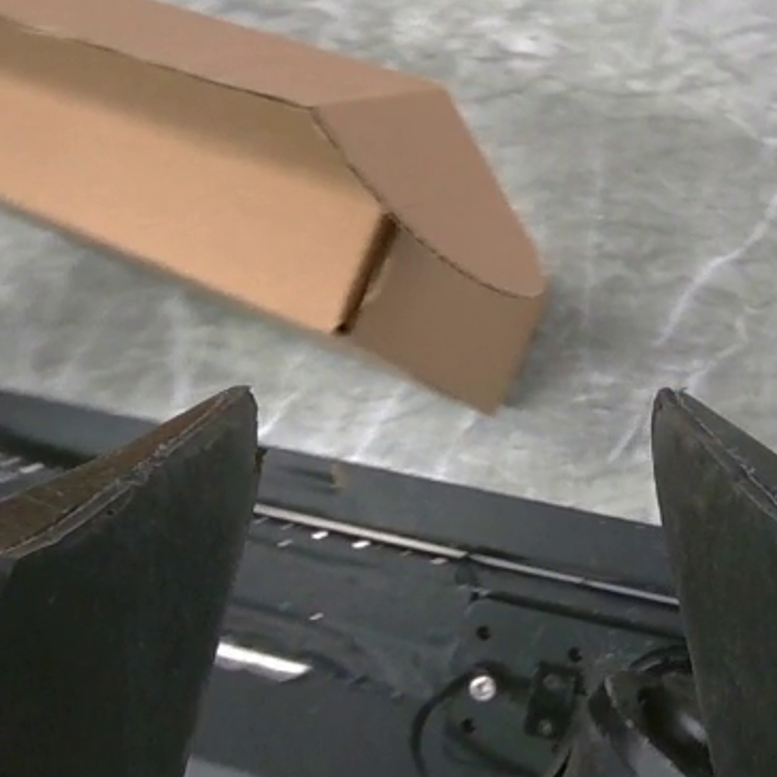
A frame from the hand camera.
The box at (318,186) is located 7.1 centimeters from the end effector's fingertips.
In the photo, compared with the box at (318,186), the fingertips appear lower.
